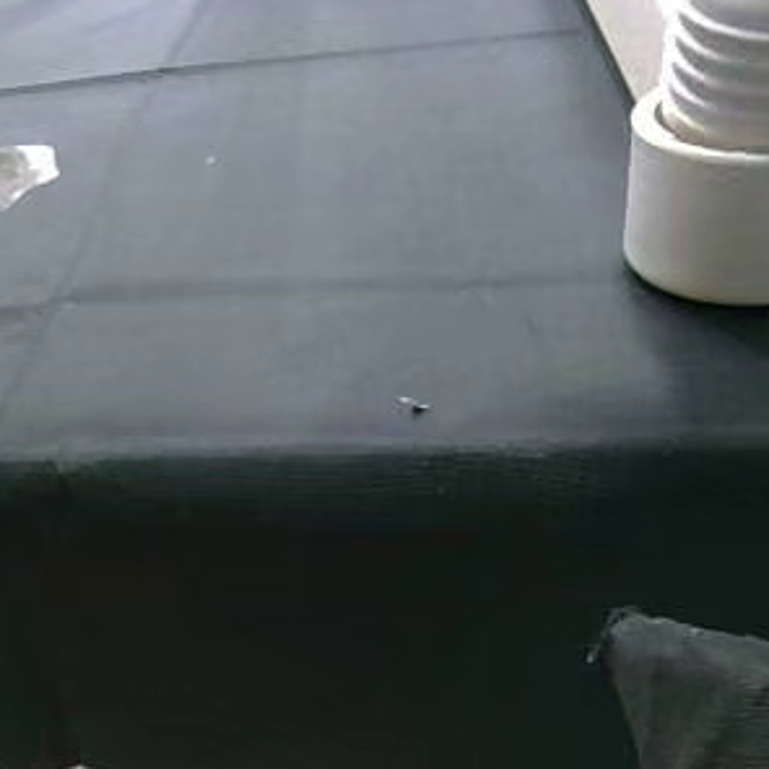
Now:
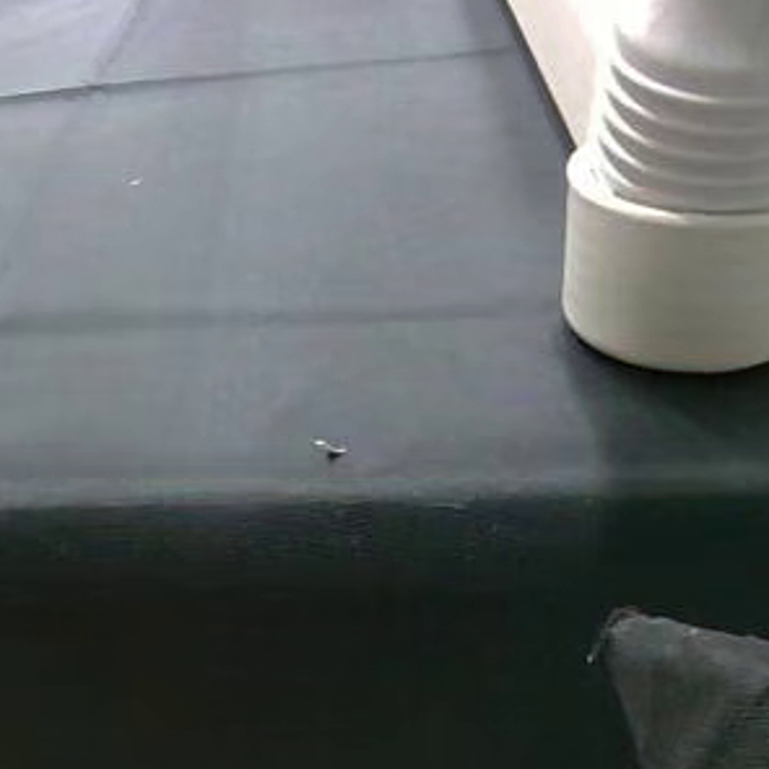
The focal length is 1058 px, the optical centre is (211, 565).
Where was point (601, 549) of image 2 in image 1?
[678, 497]
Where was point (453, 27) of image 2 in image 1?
[521, 9]
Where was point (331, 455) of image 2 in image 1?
[416, 410]
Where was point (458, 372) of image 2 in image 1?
[535, 333]
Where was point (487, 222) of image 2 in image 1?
[558, 193]
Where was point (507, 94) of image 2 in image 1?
[574, 73]
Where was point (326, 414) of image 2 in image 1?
[407, 372]
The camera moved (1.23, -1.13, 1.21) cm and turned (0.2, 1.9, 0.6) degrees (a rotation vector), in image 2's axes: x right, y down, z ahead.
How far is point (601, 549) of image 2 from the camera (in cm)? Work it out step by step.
Match in image 1: (678, 497)
Lens distortion: small
Without the rotation = (678, 497) rotated by (-0.2, -1.9, -0.6) degrees = (636, 497)
Parallax in y = 497 - 549 = -52 px
Pixels from centre = 497 - 565 = -68 px
Depth = (focal length * move down - pixels from centre * move ahead) / parallax = (1058 * (-1.13) - (-68) * 1.21) / (-52) = (-1195.54 - (-82.28)) / (-52) = -1113.26 / (-52) = 21.4 cm
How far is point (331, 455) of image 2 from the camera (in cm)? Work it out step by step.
Match in image 1: (416, 410)
Lens distortion: small
Without the rotation = (416, 410) rotated by (-0.2, -1.9, -0.6) degrees = (378, 413)
Parallax in x = 378 - 331 = 47 px
Pixels from centre = 378 - 211 = 167 px
Depth = (focal length * move right - pixels from centre * move ahead) / parallax = (1058 * 1.23 - 167 * 1.21) / 47 = (1301.34 - 202.07) / 47 = 1099.27 / 47 = 23.4 cm
